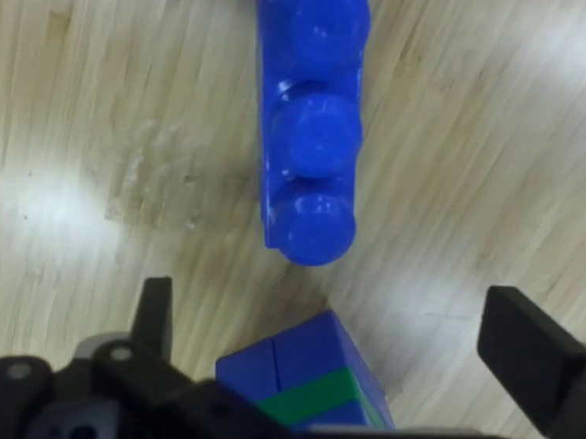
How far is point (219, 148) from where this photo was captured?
22.6 centimetres

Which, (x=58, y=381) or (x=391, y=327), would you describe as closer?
(x=58, y=381)

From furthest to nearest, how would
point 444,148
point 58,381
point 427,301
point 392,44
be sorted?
1. point 427,301
2. point 444,148
3. point 392,44
4. point 58,381

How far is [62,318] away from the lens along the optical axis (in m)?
0.25

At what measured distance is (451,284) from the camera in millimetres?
266

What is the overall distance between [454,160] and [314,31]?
0.11m

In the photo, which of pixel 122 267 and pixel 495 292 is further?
pixel 122 267

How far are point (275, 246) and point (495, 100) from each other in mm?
103

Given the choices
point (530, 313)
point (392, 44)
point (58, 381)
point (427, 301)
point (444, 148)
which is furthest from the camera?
point (427, 301)

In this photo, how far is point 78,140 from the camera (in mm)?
218

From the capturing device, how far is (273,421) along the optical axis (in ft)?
0.29

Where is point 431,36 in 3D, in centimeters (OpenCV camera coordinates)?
(4.9, -6.6, 21.6)

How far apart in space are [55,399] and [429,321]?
0.20 m

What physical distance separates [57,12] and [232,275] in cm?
12.7

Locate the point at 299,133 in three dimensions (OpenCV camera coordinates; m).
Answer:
(0.001, -0.025, 0.167)

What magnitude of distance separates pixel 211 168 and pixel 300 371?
0.304 ft

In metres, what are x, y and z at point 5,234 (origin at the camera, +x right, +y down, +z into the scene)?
(-0.123, 0.006, 0.233)

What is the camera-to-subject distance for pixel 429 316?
27.3 cm

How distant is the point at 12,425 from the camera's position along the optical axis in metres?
0.09

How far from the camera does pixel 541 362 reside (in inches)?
5.41

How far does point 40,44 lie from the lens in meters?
0.20

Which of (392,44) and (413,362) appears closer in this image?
(392,44)

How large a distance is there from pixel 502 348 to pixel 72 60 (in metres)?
0.17
